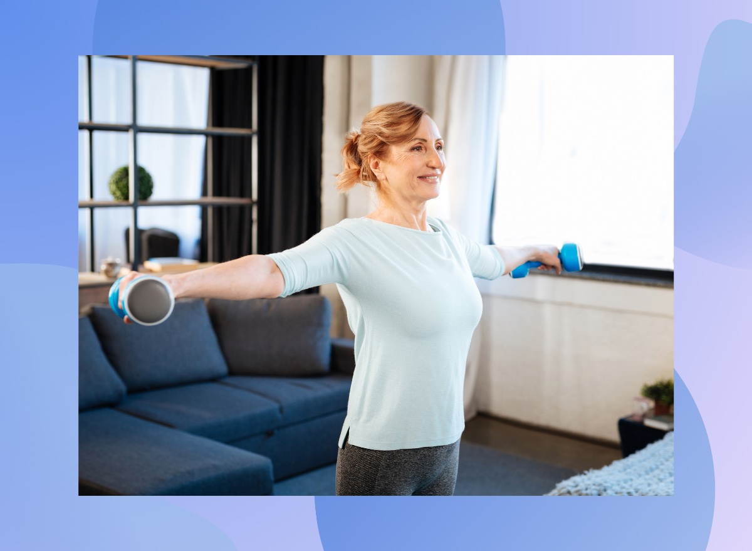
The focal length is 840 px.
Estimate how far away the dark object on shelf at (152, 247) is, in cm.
509.0
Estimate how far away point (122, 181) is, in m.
4.113
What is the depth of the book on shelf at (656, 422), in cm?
370.3
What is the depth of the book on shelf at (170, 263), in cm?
426.2
